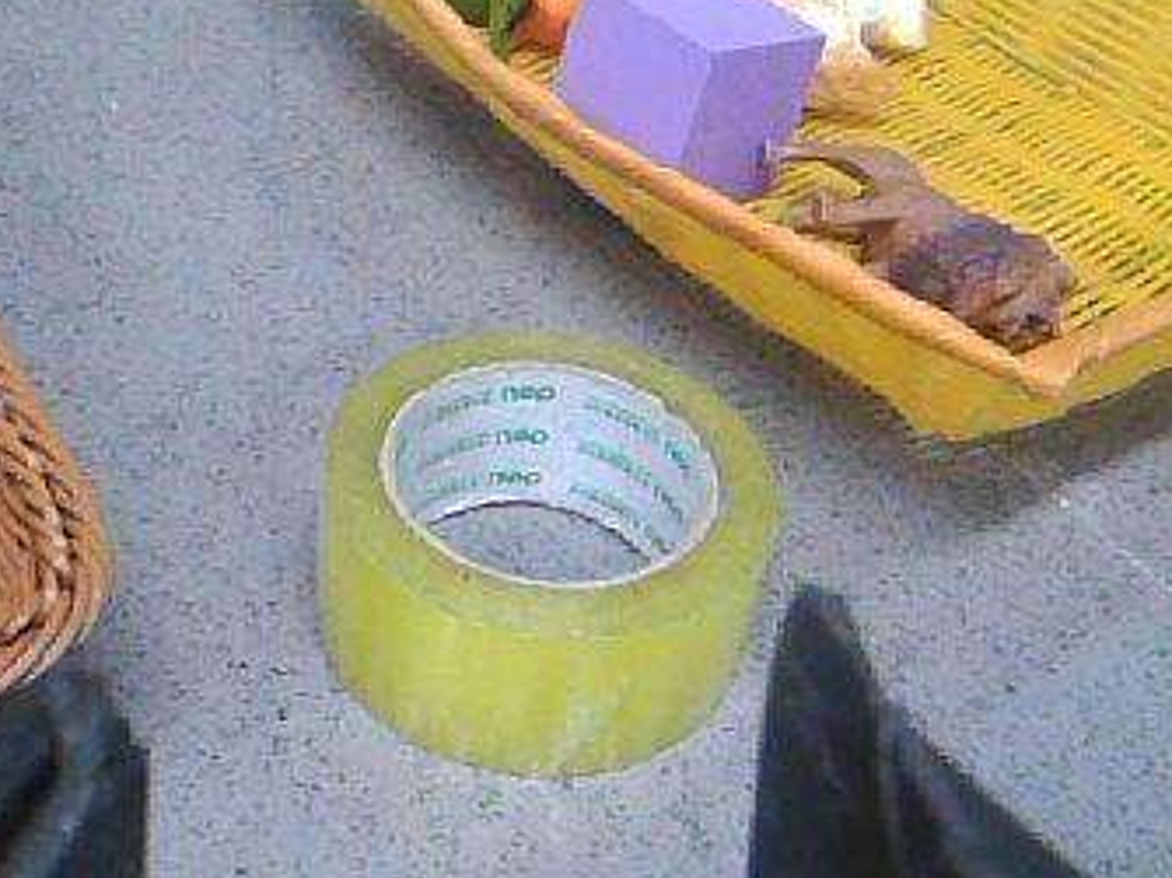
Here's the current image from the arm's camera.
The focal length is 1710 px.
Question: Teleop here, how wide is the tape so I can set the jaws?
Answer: About 10.1 cm

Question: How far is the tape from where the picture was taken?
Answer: About 37.7 cm

